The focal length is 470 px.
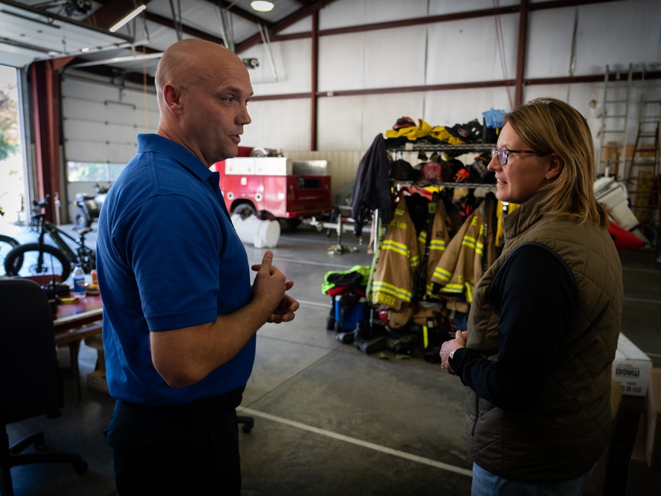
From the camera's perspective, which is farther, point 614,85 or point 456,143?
point 614,85

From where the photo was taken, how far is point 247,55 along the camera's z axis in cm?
1675

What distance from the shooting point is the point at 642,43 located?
1149 cm

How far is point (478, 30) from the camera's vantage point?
1294cm

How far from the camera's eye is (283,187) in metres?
12.0

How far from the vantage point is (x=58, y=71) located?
43.2 feet

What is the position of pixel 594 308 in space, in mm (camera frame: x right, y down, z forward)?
(661, 153, 1152)

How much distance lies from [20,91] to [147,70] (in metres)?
4.53

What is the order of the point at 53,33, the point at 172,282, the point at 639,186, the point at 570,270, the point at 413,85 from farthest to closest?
the point at 413,85 > the point at 639,186 > the point at 53,33 > the point at 570,270 > the point at 172,282

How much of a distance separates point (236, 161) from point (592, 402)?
40.3ft

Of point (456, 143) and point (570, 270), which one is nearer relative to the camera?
point (570, 270)

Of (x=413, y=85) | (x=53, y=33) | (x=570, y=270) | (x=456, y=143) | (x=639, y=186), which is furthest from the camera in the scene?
(x=413, y=85)

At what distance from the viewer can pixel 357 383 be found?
4098 mm

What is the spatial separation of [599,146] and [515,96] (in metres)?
2.54

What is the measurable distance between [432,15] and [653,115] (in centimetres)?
650

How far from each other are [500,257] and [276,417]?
2.67 metres

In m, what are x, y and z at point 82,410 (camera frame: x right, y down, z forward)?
(-1.84, 1.20, 3.49)

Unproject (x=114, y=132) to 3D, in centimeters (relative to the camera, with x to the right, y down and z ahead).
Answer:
(-723, -385, 1571)

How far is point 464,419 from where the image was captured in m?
3.49

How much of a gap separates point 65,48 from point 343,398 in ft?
30.7

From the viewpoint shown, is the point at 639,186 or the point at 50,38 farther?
the point at 639,186

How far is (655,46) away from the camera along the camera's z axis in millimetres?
11395

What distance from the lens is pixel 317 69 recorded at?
15388mm
